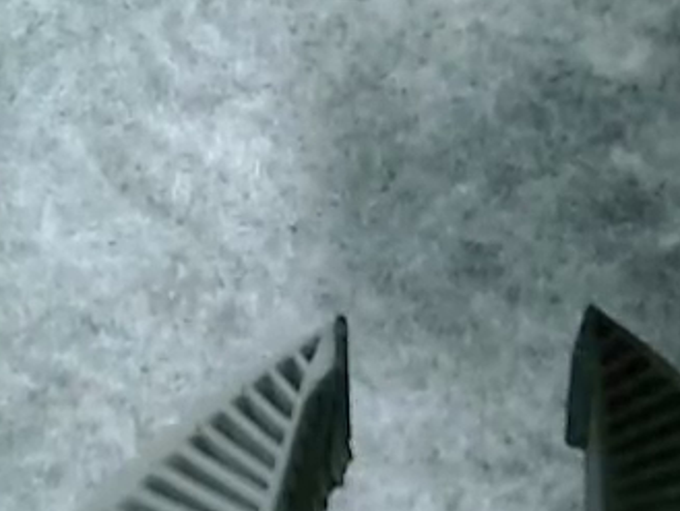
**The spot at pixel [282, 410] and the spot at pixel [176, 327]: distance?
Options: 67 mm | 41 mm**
41 mm

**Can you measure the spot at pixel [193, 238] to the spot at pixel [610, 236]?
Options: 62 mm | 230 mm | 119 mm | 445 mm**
62 mm

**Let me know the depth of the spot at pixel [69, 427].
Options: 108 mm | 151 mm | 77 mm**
151 mm

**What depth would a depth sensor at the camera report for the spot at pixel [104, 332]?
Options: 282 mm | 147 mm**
147 mm

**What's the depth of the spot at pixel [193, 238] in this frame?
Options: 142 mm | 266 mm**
142 mm

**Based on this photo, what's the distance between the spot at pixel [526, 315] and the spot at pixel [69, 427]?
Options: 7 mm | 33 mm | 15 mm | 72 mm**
72 mm

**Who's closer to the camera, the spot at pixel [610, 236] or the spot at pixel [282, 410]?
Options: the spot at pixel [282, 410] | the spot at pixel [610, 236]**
the spot at pixel [282, 410]

